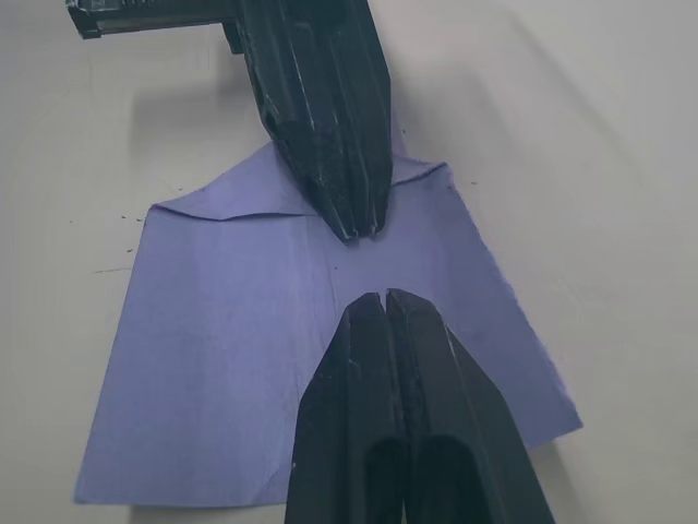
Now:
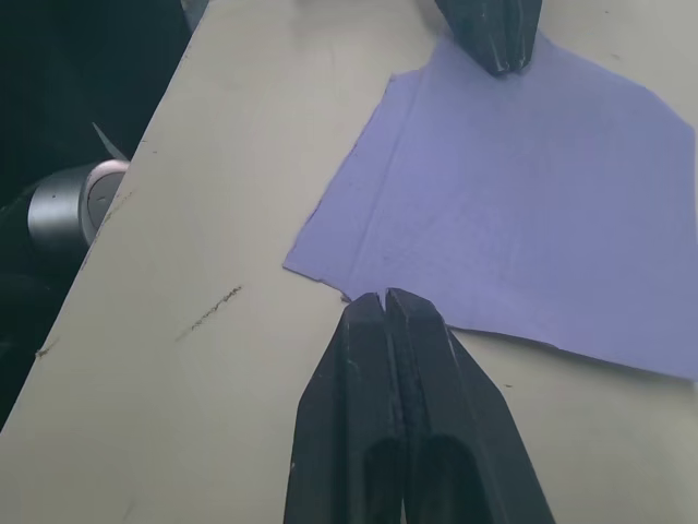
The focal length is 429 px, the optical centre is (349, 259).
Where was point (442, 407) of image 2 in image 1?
on the gripper
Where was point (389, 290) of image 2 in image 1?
on the gripper
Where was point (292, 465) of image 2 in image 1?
on the gripper
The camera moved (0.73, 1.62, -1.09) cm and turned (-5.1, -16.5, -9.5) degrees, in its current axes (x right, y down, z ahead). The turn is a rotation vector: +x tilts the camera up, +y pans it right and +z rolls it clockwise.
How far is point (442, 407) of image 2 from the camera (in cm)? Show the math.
Match in image 1: it moves with the camera, so can't triangulate
Estimated depth ≈ 6.0 cm
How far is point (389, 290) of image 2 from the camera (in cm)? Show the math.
Match in image 1: it moves with the camera, so can't triangulate
Estimated depth ≈ 8.9 cm
